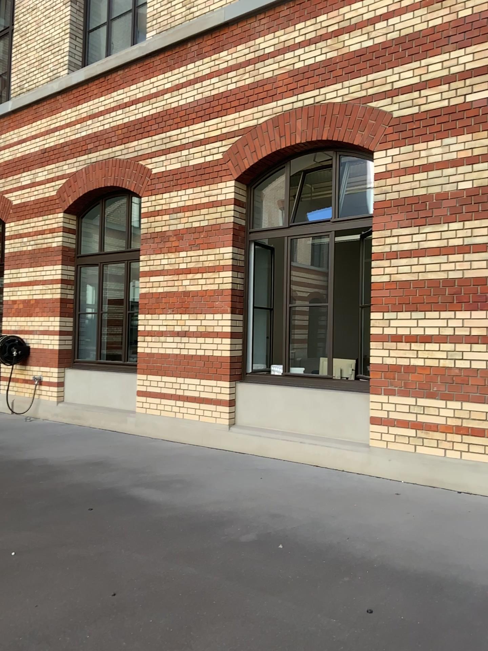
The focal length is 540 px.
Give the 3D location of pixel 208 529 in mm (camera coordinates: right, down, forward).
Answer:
(-254, 1423, 3760)

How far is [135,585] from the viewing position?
2947mm

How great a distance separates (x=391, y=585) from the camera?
9.72 ft

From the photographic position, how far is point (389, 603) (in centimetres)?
278

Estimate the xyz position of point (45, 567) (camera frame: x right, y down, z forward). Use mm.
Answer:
(-1158, 1415, 3152)

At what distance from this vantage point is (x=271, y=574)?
10.1 ft

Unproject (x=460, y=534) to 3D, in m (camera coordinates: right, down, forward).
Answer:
(1.45, 1.42, 3.65)

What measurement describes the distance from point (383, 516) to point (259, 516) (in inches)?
36.1

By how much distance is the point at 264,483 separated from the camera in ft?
15.9

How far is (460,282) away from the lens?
4.68 m

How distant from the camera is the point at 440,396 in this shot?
15.8ft

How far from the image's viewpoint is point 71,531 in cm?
368

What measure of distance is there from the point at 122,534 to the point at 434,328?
314 cm

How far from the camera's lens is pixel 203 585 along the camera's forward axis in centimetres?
295
